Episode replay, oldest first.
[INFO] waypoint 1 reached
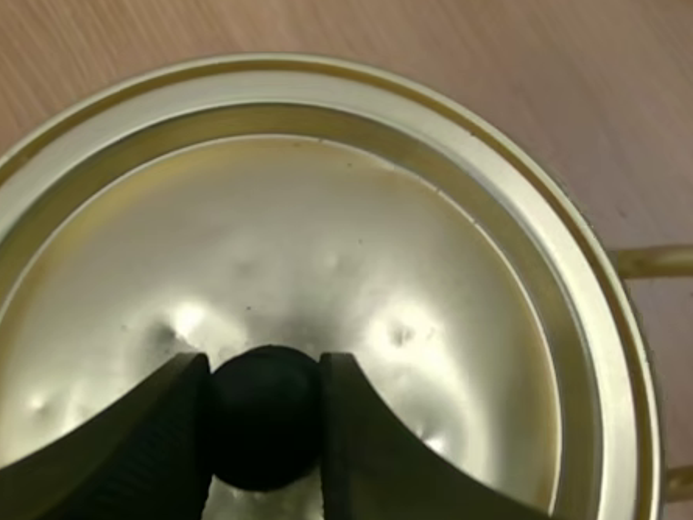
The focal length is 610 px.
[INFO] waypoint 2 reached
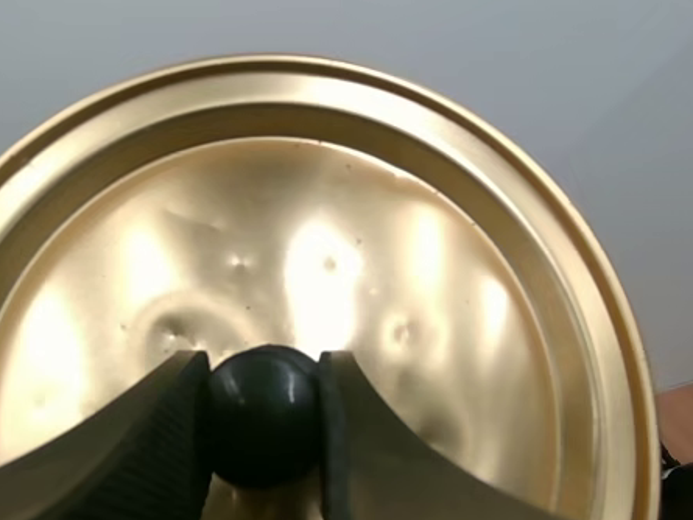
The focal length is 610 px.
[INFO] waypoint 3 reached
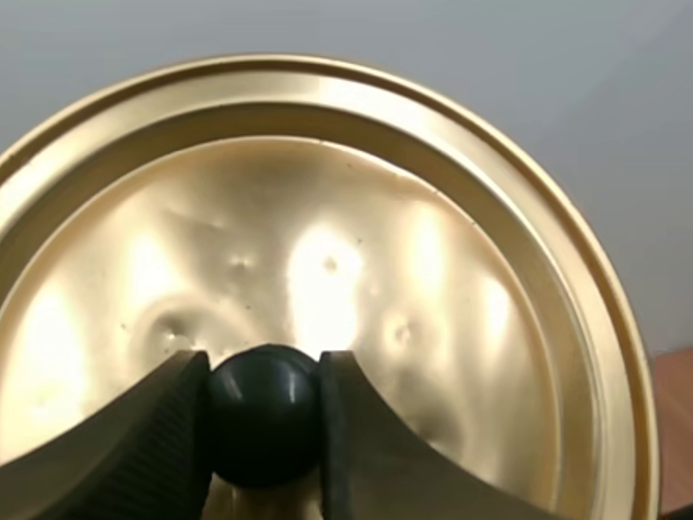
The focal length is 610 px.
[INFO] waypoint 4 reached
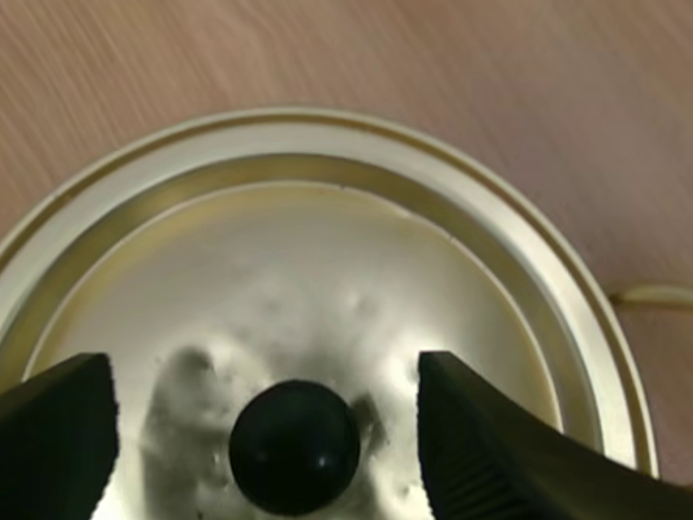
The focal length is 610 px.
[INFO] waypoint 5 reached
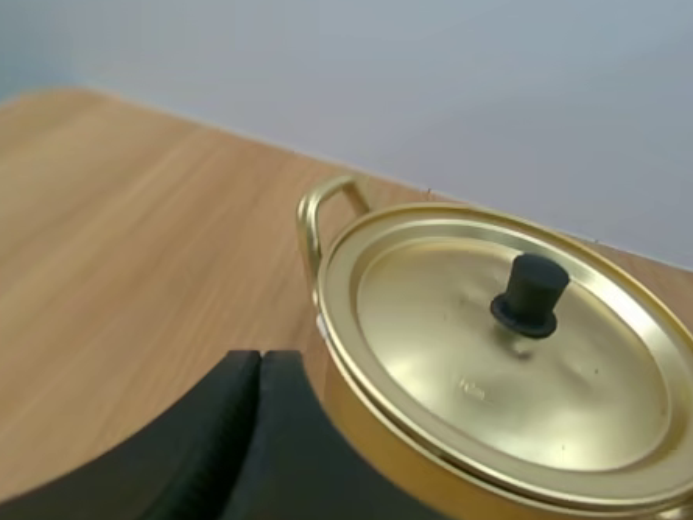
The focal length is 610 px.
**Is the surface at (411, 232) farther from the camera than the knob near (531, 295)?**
Yes.

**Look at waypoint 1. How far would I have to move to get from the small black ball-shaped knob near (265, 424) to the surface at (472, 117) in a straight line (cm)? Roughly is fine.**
9 cm.

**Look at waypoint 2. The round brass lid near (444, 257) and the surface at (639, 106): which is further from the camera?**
The surface at (639, 106).

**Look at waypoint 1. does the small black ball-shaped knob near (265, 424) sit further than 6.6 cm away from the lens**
Yes.

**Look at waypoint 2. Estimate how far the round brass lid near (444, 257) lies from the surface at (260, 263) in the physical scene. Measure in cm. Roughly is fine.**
5 cm.

